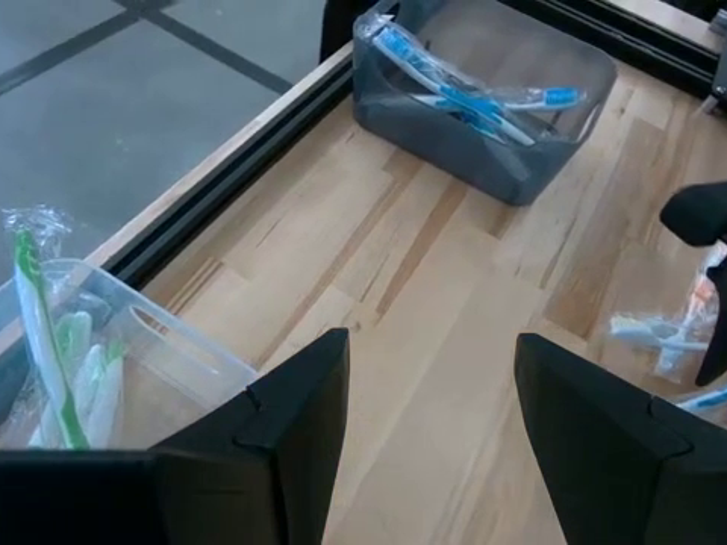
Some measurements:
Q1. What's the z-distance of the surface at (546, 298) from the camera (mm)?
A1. 359 mm

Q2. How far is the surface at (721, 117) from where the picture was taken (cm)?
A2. 51.5 cm

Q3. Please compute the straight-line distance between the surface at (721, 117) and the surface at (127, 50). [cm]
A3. 181.6 cm

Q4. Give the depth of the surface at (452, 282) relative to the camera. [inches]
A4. 14.0 in

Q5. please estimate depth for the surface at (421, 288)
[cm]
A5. 35.1 cm

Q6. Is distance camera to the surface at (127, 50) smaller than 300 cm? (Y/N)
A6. Y

